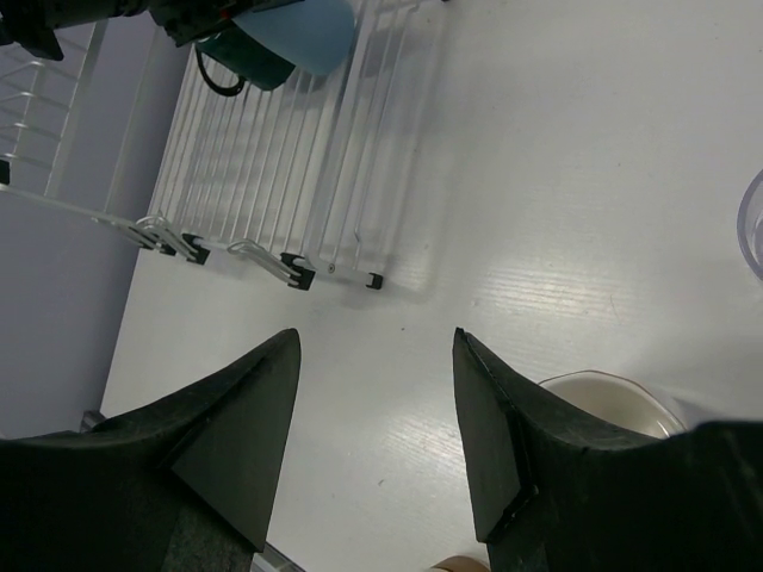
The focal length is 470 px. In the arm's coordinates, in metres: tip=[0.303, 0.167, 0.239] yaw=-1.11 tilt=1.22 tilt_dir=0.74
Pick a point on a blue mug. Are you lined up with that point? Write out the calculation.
Blue mug: at (311, 32)
Where the gripper would land, going straight down: (583, 375)
Offset right in the image: about -0.180 m
Offset up in the image: about 0.307 m
Image right, in the arm's axes = (cos(yaw), sin(yaw)) = (cos(-1.11), sin(-1.11)) = (0.445, -0.896)
Image up, in the arm's axes = (-sin(yaw), cos(yaw)) = (0.896, 0.445)
Move = offset right * image right + offset up * image up = -0.180 * (0.445, -0.896) + 0.307 * (0.896, 0.445) = (0.195, 0.298) m
Goal = tip + move = (0.303, 0.167) + (0.195, 0.298) = (0.498, 0.465) m
Length of the move = sqrt(0.195^2 + 0.298^2) = 0.356 m
Lined up (within 0.02 m)? 0.356 >= 0.02, so no
